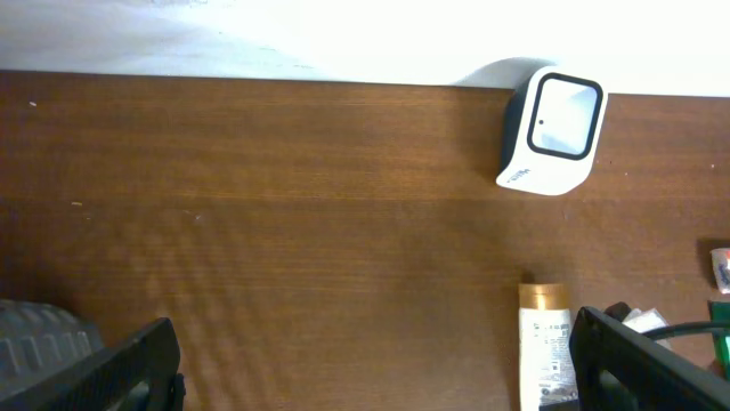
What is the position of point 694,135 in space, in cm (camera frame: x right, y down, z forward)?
(44.8, -9.7, 50.0)

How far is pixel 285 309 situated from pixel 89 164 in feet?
0.883

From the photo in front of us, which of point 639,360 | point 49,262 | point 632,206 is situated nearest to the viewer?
point 639,360

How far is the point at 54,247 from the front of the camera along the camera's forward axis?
1.251 feet

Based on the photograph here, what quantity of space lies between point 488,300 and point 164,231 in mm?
366

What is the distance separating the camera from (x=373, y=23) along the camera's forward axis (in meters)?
0.366

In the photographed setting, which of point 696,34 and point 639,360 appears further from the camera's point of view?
point 696,34

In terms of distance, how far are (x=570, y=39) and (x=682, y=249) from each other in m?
0.302

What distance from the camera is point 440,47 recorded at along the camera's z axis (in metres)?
0.403

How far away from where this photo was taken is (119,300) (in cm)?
37.7

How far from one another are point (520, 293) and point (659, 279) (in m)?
0.184

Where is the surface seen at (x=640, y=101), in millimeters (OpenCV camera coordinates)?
(376, -144, 503)

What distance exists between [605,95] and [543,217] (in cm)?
14.9

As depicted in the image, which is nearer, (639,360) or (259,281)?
(639,360)

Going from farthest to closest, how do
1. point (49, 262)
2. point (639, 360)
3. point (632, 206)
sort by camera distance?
point (632, 206)
point (49, 262)
point (639, 360)

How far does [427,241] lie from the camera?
1.400ft

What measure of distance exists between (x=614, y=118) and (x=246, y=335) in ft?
1.747

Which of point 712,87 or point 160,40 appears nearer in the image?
point 160,40

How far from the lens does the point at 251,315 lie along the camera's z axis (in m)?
0.389

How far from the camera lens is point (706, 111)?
51.1 centimetres

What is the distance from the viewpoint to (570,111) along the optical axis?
1.294ft

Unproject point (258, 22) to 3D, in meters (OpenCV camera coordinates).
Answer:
(-0.105, -0.179, 0.359)

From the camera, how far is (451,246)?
42.9 cm
